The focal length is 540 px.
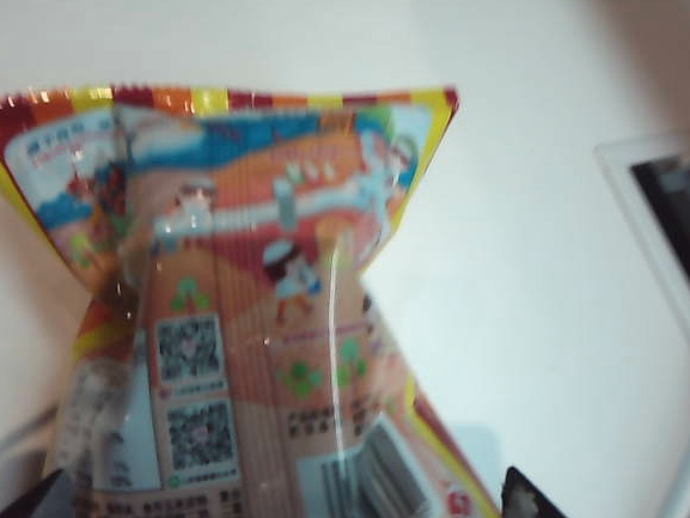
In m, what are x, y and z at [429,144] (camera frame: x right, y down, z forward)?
(0.025, -0.034, 0.164)

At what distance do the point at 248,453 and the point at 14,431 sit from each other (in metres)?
0.10

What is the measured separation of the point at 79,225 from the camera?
14.8 centimetres

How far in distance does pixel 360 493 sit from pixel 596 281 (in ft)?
0.58

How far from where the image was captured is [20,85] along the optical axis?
20.9 cm

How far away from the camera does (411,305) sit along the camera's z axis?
21.6 centimetres

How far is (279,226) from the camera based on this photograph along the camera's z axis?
0.12 meters

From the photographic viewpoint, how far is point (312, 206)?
11.9 centimetres

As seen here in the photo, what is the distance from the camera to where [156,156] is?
5.09 inches

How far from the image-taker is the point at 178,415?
106mm

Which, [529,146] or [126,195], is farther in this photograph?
[529,146]

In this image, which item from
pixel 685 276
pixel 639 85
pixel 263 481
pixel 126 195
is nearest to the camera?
pixel 263 481

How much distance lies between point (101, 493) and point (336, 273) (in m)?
0.07

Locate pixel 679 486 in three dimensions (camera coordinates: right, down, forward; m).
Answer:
(0.133, 0.090, 0.216)

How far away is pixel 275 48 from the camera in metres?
0.25

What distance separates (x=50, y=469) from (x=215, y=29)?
19.1 cm

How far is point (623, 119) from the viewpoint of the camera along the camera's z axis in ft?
0.95

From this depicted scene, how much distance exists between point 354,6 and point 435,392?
0.19m

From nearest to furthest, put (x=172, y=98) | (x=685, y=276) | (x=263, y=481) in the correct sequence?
(x=263, y=481) → (x=172, y=98) → (x=685, y=276)

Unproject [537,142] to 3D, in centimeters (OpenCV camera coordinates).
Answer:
(9.3, -5.6, 26.7)

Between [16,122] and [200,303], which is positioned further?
[16,122]

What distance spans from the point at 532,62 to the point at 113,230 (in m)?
0.23

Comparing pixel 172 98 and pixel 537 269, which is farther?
pixel 537 269
